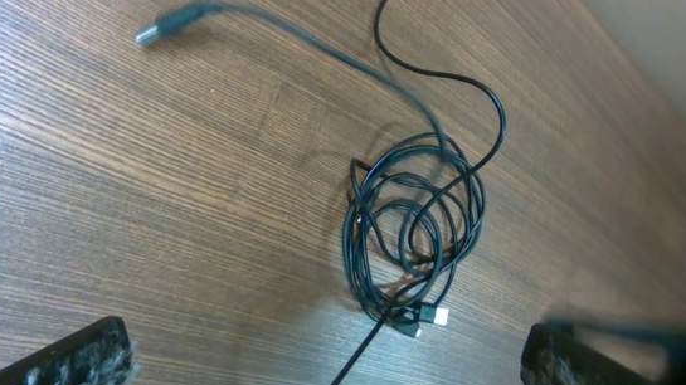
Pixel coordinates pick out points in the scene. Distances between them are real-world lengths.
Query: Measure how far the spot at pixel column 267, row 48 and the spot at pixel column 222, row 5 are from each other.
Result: It comes to 3.6 cm.
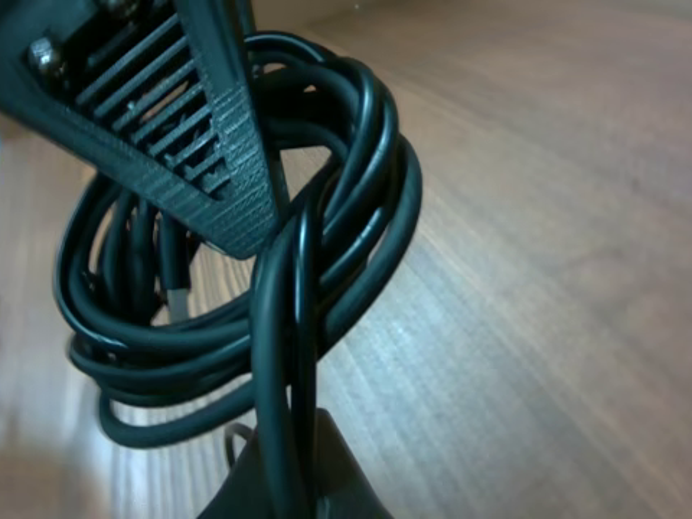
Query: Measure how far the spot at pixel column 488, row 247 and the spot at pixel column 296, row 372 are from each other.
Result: It comes to 26.8 cm.
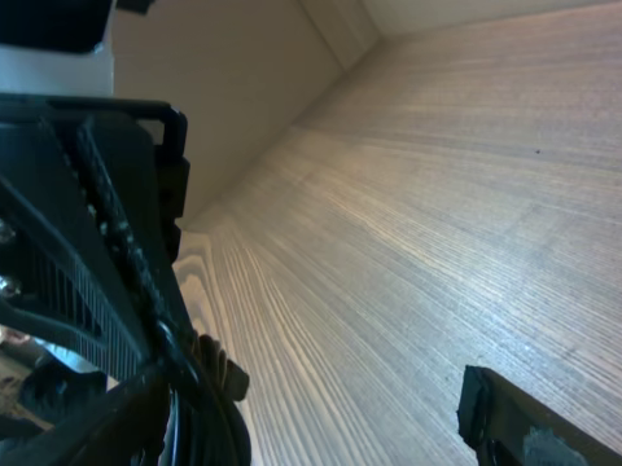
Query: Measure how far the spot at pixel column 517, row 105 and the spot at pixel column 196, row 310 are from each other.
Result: It comes to 48.4 cm.
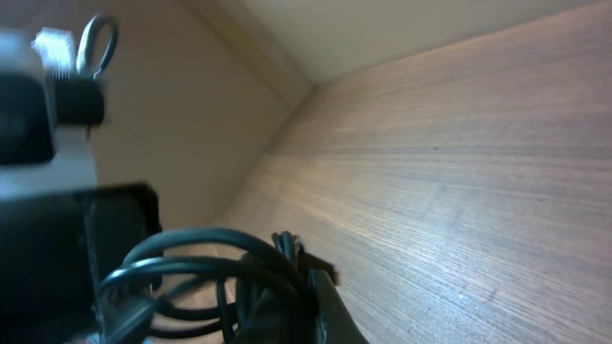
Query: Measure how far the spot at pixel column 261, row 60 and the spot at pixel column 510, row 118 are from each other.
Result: It comes to 68.4 cm.
